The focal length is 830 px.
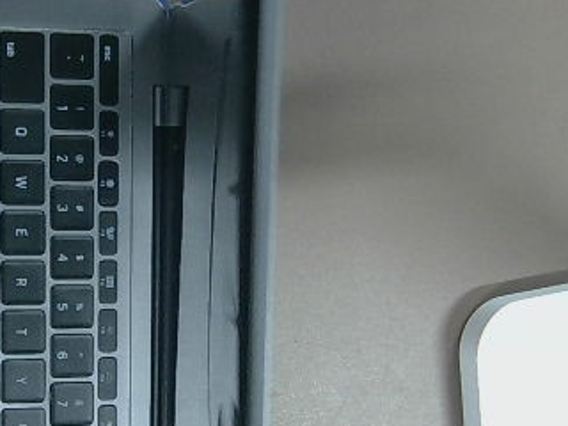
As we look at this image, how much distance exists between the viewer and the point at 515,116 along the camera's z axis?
0.428 m

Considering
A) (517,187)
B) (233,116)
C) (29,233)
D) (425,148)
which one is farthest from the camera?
(517,187)

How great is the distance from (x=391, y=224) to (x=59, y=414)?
17.7 cm

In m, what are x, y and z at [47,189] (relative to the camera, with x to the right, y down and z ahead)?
(-0.091, -0.009, 0.311)

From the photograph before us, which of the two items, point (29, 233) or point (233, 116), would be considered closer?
point (233, 116)

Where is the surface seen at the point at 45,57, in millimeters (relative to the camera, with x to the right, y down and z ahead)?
(-91, -60, 312)

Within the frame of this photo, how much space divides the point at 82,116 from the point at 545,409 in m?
0.270

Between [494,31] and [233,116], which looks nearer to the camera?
[233,116]

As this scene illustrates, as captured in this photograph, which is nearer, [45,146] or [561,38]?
[45,146]

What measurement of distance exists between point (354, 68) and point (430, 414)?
171mm

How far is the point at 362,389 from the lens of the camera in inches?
15.44

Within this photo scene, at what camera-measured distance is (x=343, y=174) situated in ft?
1.260

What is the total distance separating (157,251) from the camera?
1.090 ft

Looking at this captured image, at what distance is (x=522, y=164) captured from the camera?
17.00 inches

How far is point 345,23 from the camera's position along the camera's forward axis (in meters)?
0.382

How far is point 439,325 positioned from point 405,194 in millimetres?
67

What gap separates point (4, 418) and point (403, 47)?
242 mm

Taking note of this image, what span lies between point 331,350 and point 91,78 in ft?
0.538

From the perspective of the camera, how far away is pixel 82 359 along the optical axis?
319 millimetres

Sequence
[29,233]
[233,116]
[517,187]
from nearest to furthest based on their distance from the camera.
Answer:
1. [233,116]
2. [29,233]
3. [517,187]

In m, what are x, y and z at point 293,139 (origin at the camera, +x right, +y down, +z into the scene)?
(0.004, -0.032, 0.371)

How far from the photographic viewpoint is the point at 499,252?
42.7 cm

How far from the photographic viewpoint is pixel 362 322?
391mm
